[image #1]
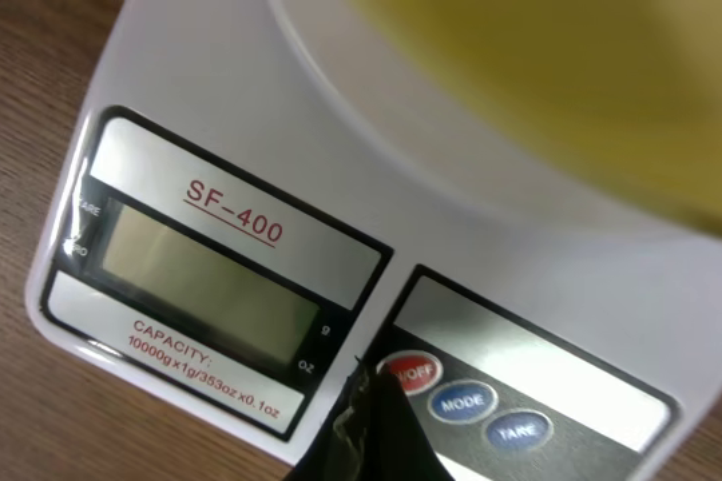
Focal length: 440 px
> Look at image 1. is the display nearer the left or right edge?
left
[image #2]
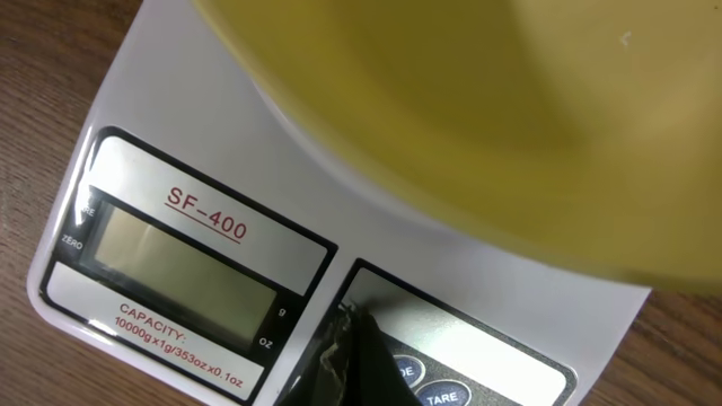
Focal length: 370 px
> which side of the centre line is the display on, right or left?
left
